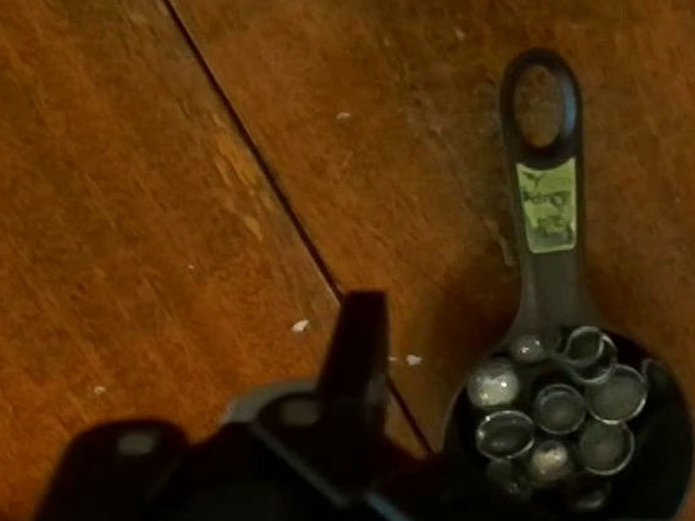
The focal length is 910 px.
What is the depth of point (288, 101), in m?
0.283
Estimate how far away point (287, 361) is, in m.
0.310
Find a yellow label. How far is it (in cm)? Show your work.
Position in the image: (546, 186)
Endpoints: (546, 170), (553, 250)
Apparent span = sqrt((553 - 546)**2 + (250 - 170)**2) = 80 px
True span ~ 2.3 cm
Depth = focal length * true span / apparent span = 910 * 2.3 / 80 = 26.2 cm
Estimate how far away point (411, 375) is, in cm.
31.4
